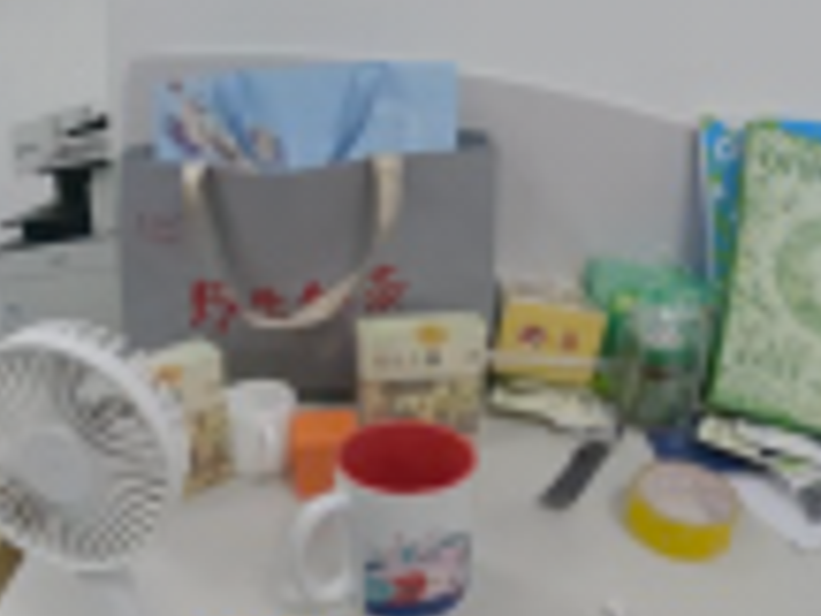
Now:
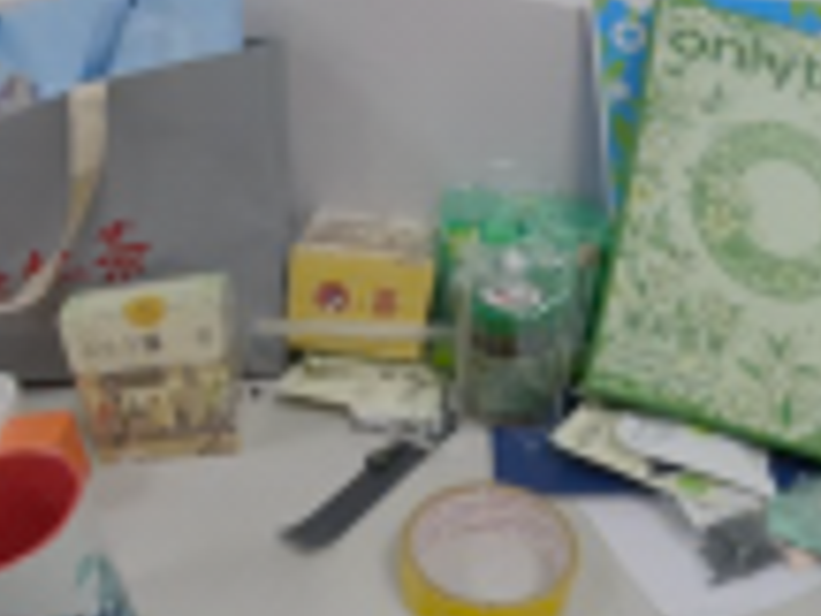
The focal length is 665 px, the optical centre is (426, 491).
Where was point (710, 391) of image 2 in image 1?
[792, 403]
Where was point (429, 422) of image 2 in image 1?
[606, 426]
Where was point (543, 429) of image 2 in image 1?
[687, 429]
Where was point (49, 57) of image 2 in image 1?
[296, 118]
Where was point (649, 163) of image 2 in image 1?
[748, 247]
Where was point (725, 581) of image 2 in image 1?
[817, 521]
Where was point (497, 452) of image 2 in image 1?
[655, 446]
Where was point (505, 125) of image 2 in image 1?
[636, 212]
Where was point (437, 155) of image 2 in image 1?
[586, 233]
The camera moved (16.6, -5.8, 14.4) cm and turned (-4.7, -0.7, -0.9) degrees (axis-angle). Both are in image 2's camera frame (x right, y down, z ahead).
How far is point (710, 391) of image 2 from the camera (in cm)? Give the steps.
Same point in image 1: (792, 403)
Lens distortion: too large to triangulate
Estimated depth ≈ 38.1 cm
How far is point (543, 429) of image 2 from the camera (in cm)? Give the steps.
Same point in image 1: (687, 429)
Lens distortion: too large to triangulate
Estimated depth ≈ 42.7 cm
